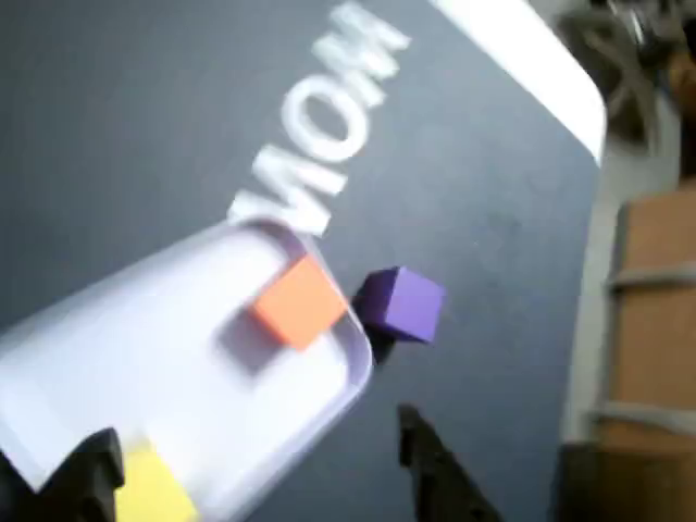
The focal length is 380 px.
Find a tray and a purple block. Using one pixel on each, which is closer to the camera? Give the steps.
Tray: at (131, 338), depth ≈ 12.3 cm
Purple block: at (400, 303), depth ≈ 15.1 cm
Compare the depths: 12.3 < 15.1
Answer: tray
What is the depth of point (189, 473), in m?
0.13
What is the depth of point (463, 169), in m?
0.20
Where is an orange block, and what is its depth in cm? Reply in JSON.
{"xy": [297, 303], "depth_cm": 13.2}
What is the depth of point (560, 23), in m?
1.29
